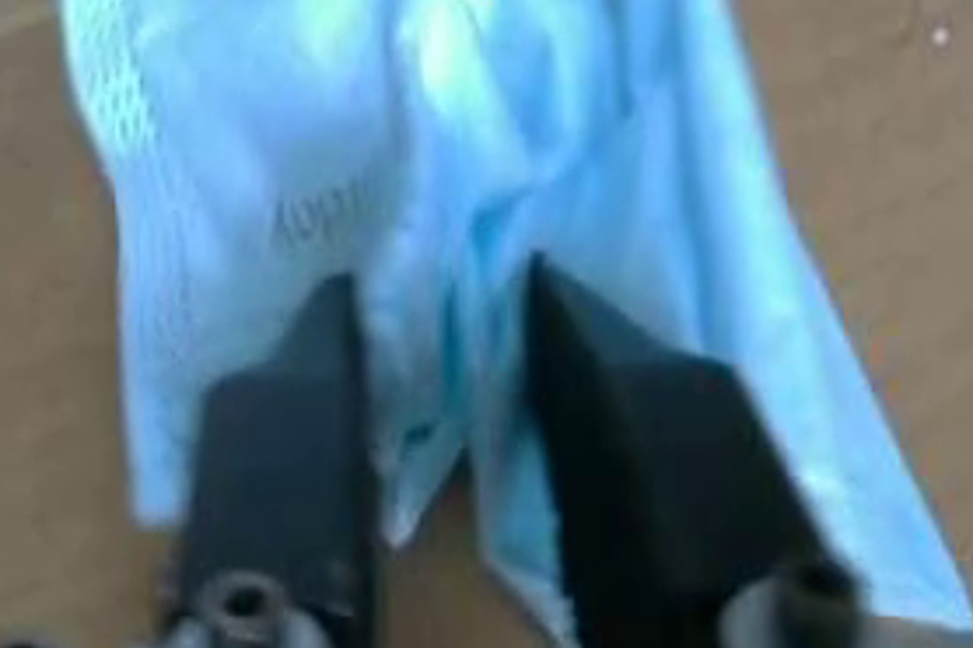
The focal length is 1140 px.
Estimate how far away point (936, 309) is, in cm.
14.6
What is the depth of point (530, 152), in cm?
13.6
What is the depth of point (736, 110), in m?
0.132
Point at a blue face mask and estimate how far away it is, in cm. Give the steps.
Pixel: (390, 47)
Edge pixels: (115, 208), (759, 112)
Span in the image = sqrt((759 - 115)^2 + (208 - 112)^2) = 651 px
Actual span ≈ 7.9 cm
Distance = focal length * actual span / span in the image = 1140 * 7.9 / 651 = 13.8 cm
